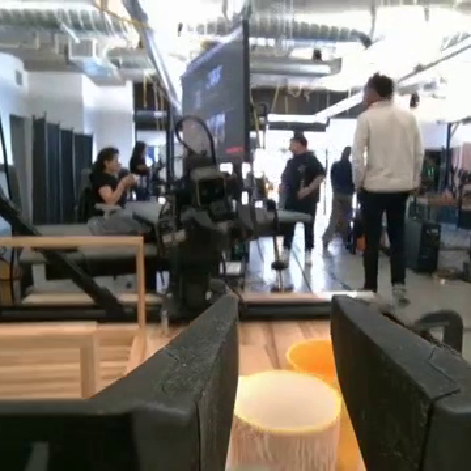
Operator: How far away from the fingertips is the pale mug at pixel 285,419?
Options: 207 mm | 370 mm
Robot: 207 mm
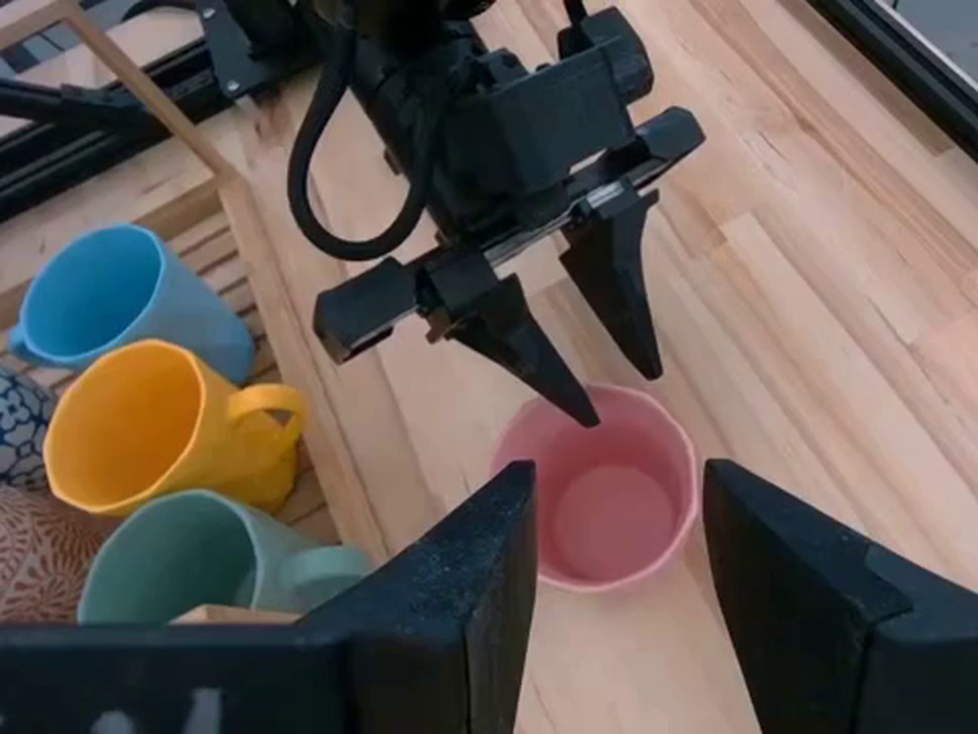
Operator: How far away from the fingertips is the pink mug at pixel 602,494?
Options: 251 mm | 432 mm
Robot: 251 mm
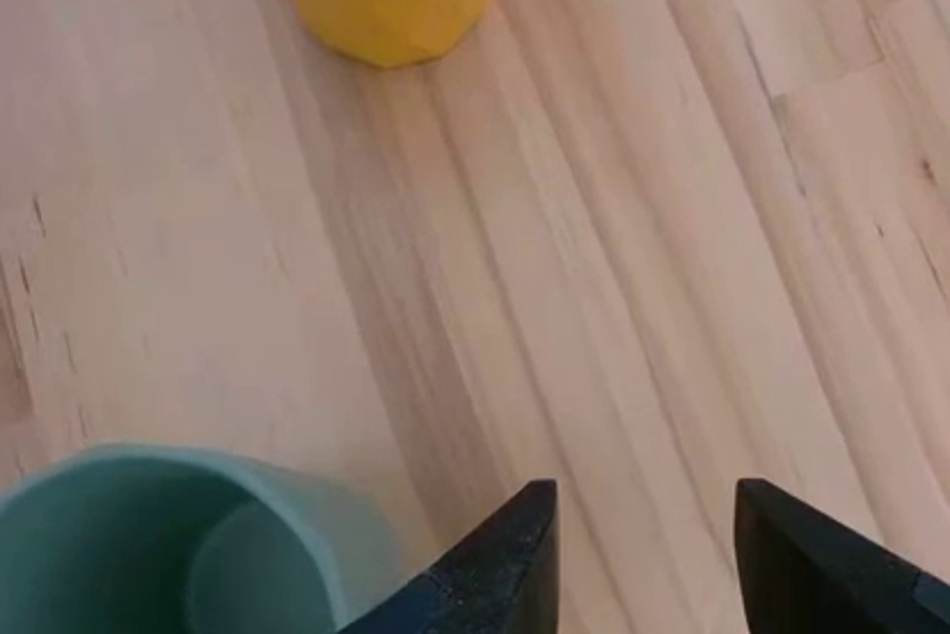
Operator: How far away from the fingertips is the dark green mug at pixel 136,545?
Options: 336 mm | 162 mm
Robot: 162 mm
